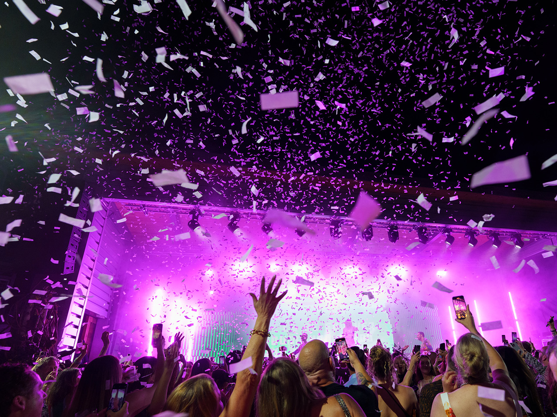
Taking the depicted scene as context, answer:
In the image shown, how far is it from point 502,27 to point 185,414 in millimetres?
6153

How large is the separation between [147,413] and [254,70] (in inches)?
195

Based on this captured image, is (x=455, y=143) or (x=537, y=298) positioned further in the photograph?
(x=537, y=298)

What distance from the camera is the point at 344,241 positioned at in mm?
12534

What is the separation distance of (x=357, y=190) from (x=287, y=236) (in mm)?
4316

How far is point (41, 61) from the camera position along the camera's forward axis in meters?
6.00

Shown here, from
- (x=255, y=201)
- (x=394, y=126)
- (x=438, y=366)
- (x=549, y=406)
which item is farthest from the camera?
(x=255, y=201)

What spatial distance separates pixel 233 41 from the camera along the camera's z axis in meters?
5.22

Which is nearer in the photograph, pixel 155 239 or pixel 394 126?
pixel 394 126

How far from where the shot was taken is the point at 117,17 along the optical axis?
16.3ft

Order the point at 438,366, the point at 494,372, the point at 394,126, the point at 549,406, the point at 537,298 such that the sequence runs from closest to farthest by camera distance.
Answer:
the point at 494,372
the point at 549,406
the point at 438,366
the point at 394,126
the point at 537,298

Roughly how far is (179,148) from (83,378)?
20.1 feet

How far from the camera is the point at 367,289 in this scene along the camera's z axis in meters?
14.8

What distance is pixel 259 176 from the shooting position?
8532 mm

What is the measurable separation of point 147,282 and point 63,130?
6.95 m

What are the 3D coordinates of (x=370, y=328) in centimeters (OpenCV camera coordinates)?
(404, 519, 1428)

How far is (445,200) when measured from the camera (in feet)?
30.0

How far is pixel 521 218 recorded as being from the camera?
9.35 m

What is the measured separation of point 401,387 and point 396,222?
6.83 meters

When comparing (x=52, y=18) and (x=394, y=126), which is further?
(x=394, y=126)

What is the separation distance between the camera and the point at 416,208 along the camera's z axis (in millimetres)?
9013

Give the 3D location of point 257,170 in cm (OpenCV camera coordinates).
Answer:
(-44, -93, 845)

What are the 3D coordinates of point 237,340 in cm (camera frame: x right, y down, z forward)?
(-141, 497, 1321)
